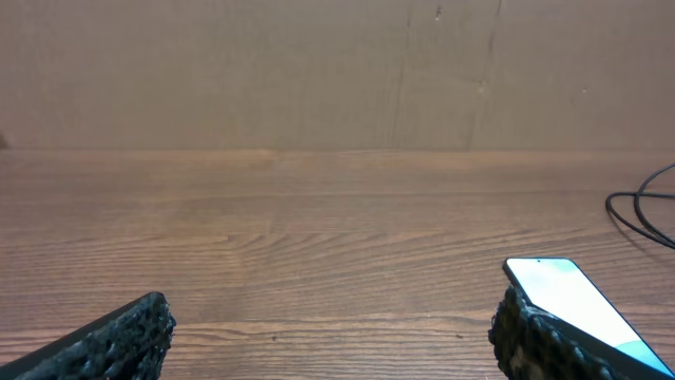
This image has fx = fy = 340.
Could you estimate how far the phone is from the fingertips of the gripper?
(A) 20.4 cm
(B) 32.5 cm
(B) 32.5 cm
